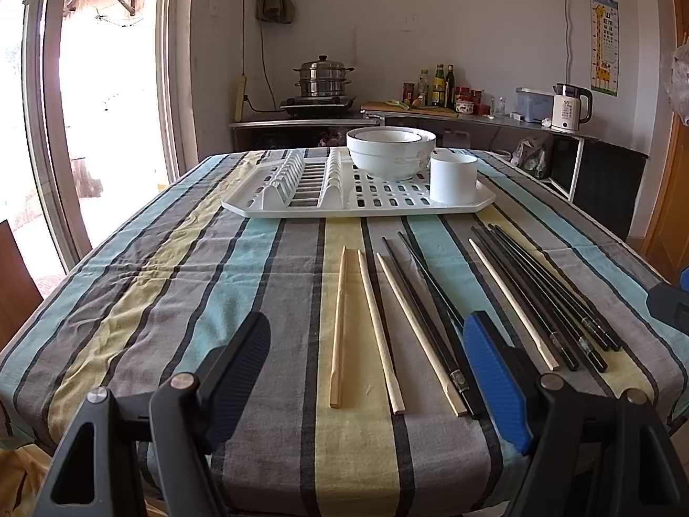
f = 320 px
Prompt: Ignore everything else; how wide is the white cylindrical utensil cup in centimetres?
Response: 6.4

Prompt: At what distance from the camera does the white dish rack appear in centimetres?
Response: 50.4

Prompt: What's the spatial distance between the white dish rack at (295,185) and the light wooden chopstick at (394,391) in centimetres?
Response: 38.8

